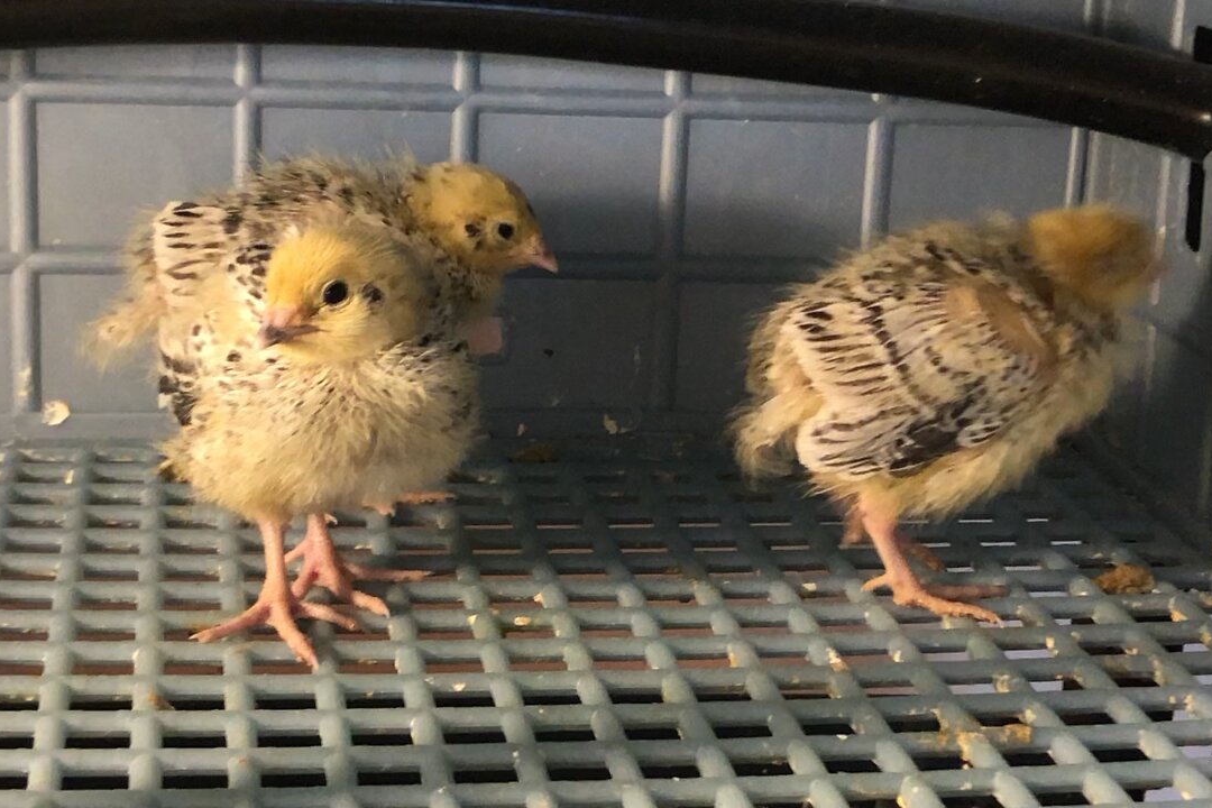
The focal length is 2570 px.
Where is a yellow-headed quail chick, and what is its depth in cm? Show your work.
Position in the image: (380, 195)
Endpoints: (130, 269), (535, 218)
Apparent span = √((535 − 130)² + (269 − 218)²) = 408 px
Real span ≈ 7.8 cm
Depth = focal length × real span ÷ apparent span = 2570 × 7.8 ÷ 408 = 49.1 cm
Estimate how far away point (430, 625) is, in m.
0.448
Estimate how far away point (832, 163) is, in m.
0.529
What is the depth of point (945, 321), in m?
0.462
